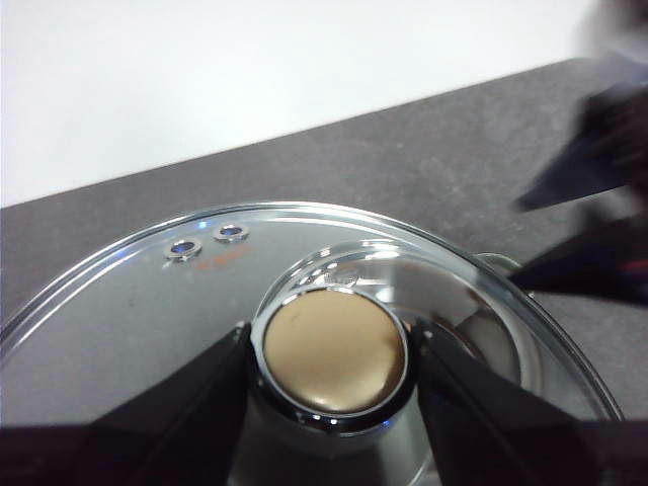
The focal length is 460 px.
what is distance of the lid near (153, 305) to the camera around 0.20 m
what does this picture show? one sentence A close-up of a big round lid with its knob between two dark gripper fingers, over a dark grey surface, with something dark and blurry at the right edge.
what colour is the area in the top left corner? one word white
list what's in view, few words lid with a round knob, gripper fingers, grey surface, blurry dark object
